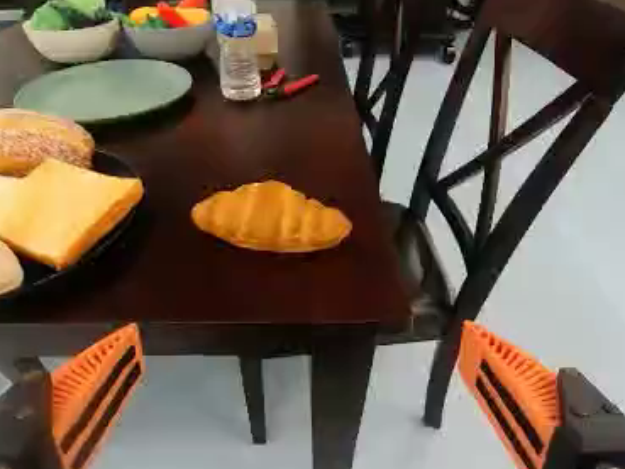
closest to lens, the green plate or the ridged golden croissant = ridged golden croissant
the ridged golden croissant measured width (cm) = 6.1
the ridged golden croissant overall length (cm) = 13.7
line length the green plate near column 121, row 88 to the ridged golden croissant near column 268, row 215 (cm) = 46.6
